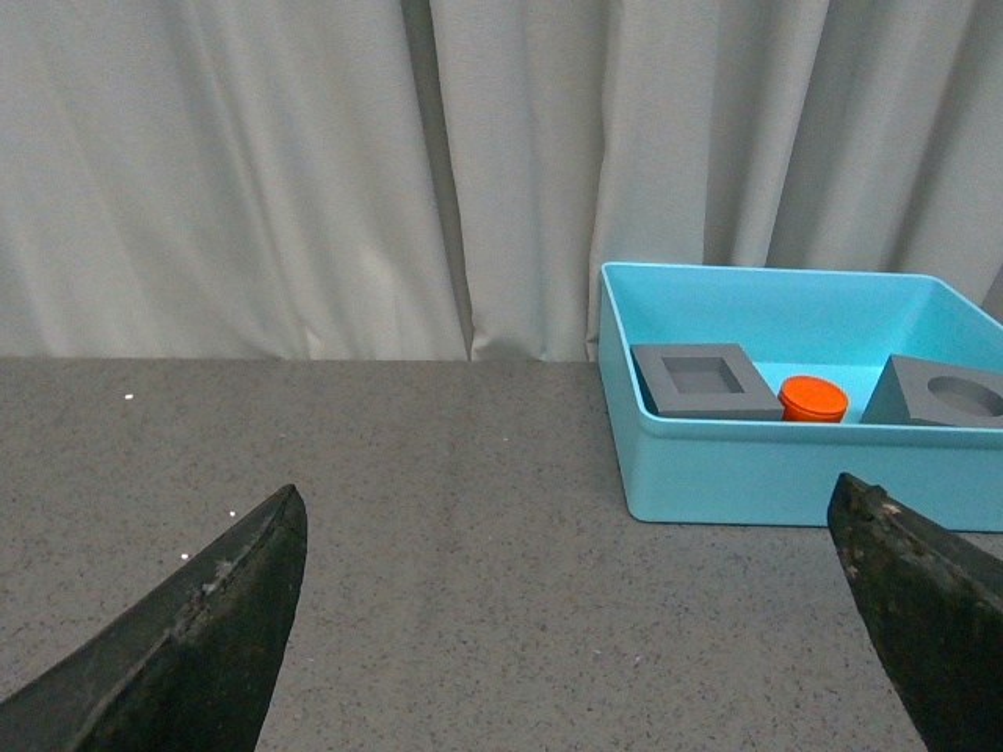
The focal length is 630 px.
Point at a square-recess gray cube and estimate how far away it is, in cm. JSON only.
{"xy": [691, 379], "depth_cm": 47.6}
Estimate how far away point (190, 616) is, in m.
0.069
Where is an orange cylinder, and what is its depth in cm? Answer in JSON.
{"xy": [809, 398], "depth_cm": 44.6}
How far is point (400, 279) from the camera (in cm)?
58.8
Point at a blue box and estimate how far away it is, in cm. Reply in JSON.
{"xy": [879, 325], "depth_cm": 60.9}
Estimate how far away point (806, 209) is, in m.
0.582
